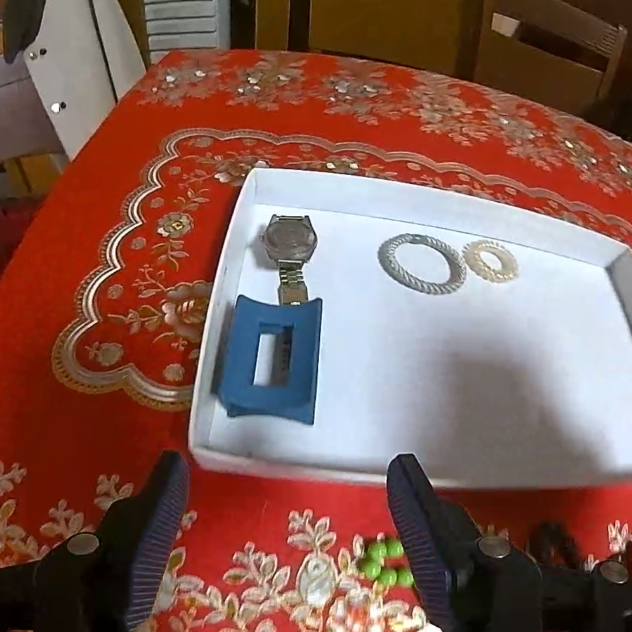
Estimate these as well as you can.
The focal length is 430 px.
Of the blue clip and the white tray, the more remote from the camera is the white tray.
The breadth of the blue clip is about 1.9 in.
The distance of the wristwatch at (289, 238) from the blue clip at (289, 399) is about 4.5 in.
